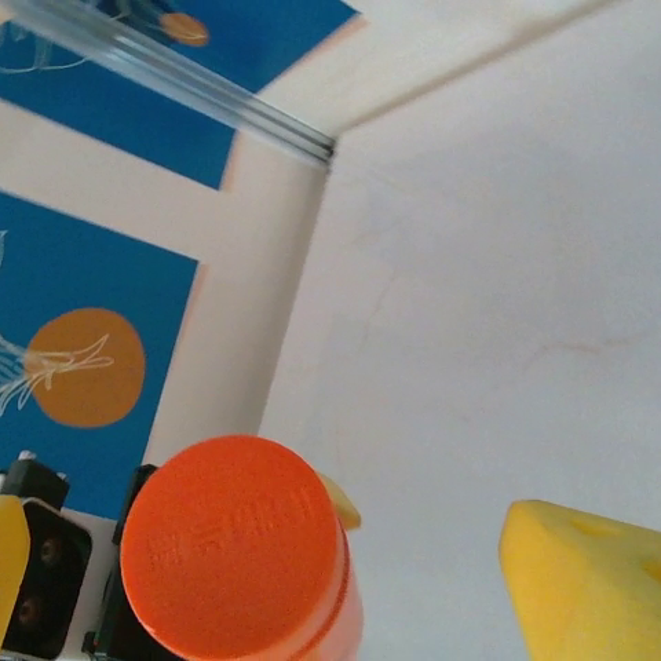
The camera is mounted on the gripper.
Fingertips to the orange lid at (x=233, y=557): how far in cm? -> 2.6 cm
